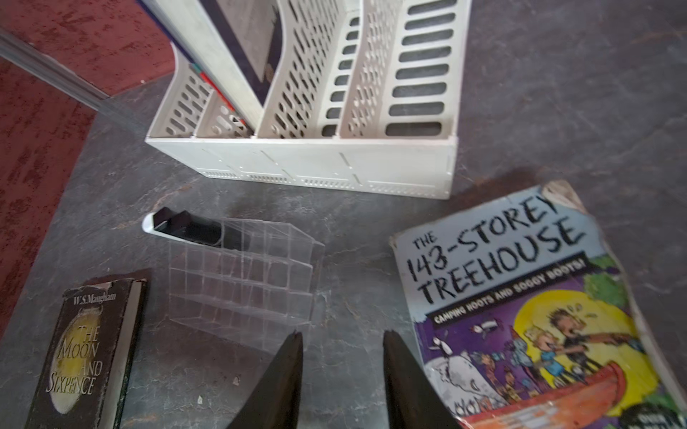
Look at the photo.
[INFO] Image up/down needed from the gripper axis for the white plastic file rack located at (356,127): up
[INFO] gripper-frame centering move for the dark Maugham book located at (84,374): left 0.310m, then down 0.209m
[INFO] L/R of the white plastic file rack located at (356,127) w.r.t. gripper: right
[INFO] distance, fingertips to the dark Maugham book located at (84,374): 0.390m
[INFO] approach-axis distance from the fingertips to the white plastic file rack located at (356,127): 0.161m
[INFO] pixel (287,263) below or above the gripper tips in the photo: above
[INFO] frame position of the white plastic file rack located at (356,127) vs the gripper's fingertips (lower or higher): higher
